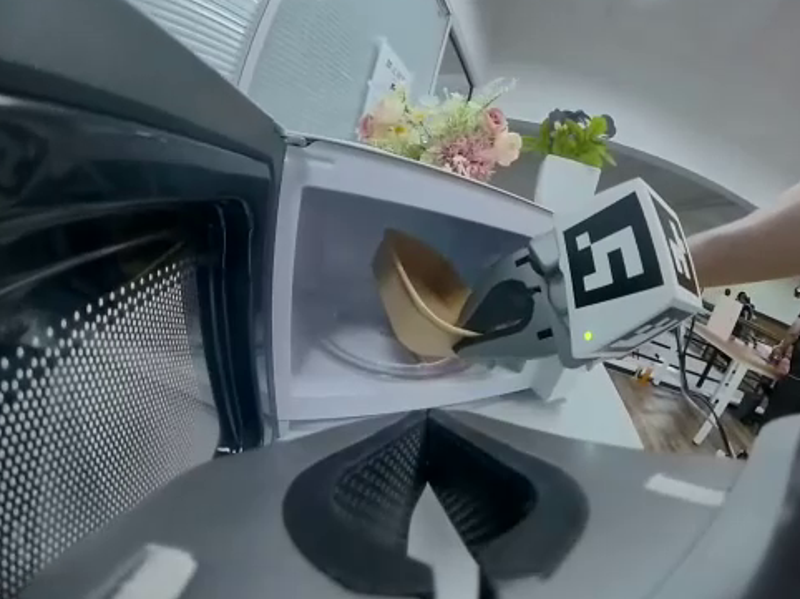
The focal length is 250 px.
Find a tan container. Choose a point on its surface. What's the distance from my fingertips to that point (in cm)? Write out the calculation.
Where the fingertips would meet: at (444, 403), depth ≈ 11.0 cm
Tan container: at (412, 309), depth ≈ 22.4 cm
Forward = object depth - fingertip depth = 22.4 - 11.0 = 11.4 cm
Right of the fingertips ≈ -2.2 cm
Down from the fingertips ≈ -3.5 cm
Straight-line distance = √(forward² + right² + down²) = √(11.4² + (-2.2)² + (-3.5)²) = 12.1 cm
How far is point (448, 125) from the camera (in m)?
0.235
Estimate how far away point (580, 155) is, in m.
0.257
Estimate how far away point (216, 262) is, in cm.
9.4
